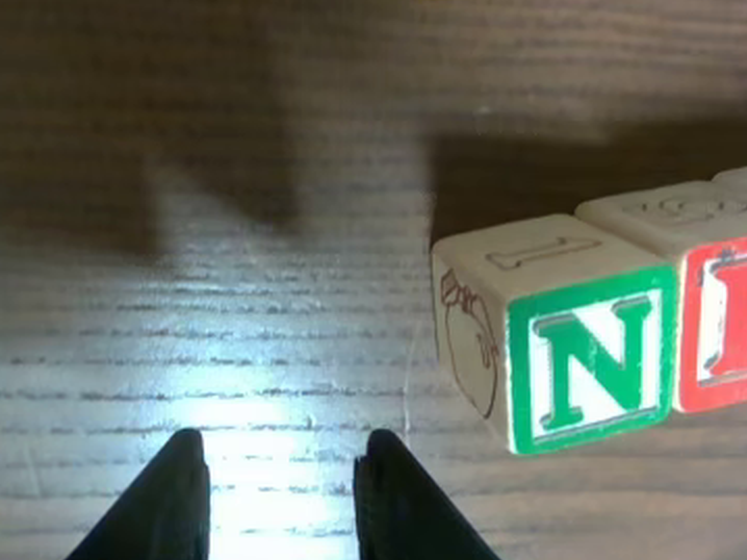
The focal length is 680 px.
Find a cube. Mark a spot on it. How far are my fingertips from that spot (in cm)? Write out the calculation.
Where the fingertips would meet: at (271, 469), depth ≈ 9.5 cm
Cube: at (552, 294), depth ≈ 10.2 cm
Ahead = object depth - fingertip depth = 10.2 - 9.5 = 0.7 cm
Right of the fingertips ≈ 4.3 cm
Down from the fingertips ≈ -2.4 cm
Straight-line distance = √(ahead² + right² + down²) = √(0.7² + 4.3² + (-2.4)²) = 5.0 cm
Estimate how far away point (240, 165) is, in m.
0.119
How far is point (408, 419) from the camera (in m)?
0.139
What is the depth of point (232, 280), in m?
0.124
